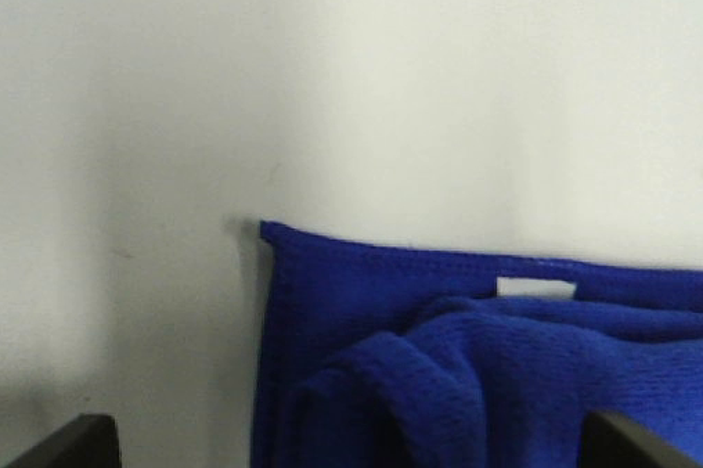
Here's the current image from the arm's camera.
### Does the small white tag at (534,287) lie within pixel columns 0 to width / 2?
no

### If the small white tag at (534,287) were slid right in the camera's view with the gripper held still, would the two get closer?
no

